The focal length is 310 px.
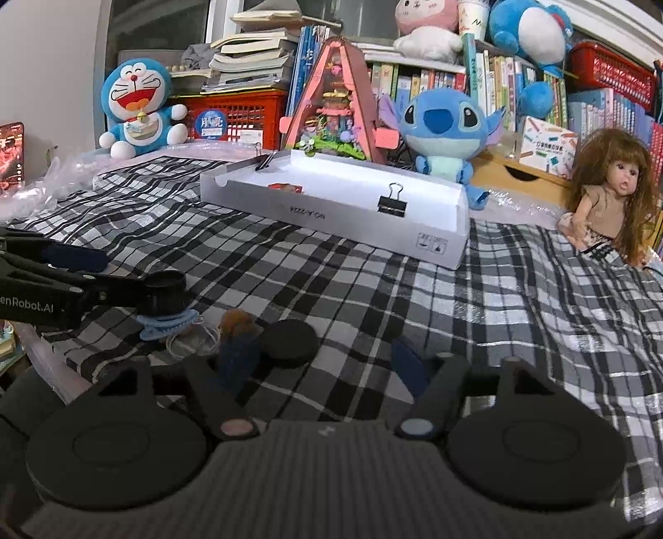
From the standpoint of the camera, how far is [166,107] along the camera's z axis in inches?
23.59

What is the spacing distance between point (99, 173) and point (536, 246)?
2.270 ft

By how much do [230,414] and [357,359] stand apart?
0.383 ft

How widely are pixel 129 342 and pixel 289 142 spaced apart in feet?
1.492

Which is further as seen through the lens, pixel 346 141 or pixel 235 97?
pixel 235 97

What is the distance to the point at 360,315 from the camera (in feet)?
0.648

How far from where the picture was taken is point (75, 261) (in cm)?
18.0

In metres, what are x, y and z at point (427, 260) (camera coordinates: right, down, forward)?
(0.089, -0.004, 0.268)

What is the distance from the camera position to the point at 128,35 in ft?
1.618

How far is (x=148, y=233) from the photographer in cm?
27.5

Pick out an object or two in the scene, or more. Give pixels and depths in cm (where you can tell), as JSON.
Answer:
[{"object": "doll", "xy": [609, 191]}, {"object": "black lid", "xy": [290, 338], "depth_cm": 16.7}, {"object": "pink triangular toy house", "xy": [339, 104], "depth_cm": 47.5}, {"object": "white box", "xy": [331, 207], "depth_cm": 28.4}, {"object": "Stitch plush", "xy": [444, 128], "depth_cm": 40.9}, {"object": "plaid cloth", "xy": [497, 298], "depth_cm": 22.5}]

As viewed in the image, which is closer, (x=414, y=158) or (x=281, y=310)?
(x=281, y=310)

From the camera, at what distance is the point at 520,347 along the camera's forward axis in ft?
0.562

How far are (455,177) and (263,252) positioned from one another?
0.342m

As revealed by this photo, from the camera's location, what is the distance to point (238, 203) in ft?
1.061

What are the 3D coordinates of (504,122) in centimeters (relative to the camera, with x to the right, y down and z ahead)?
(35.7, -28.8, 50.3)

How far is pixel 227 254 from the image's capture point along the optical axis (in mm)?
251

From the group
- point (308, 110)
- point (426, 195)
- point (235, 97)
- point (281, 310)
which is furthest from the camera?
point (235, 97)
